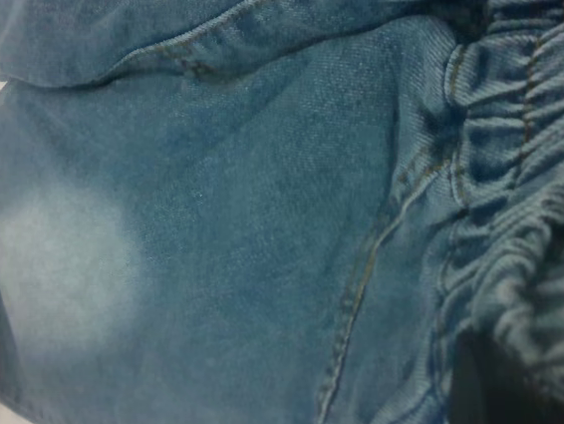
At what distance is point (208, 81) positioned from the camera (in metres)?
0.283

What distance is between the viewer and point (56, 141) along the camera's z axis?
369 mm

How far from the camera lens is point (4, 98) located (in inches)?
15.58

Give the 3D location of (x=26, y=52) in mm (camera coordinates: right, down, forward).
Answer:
(-149, -93, 357)

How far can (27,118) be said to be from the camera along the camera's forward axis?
383 millimetres

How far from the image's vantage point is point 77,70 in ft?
1.101

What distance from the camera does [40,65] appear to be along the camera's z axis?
0.353 m

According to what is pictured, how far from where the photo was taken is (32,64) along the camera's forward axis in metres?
0.357

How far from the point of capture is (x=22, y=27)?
350 millimetres

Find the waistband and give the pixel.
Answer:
(521, 215)
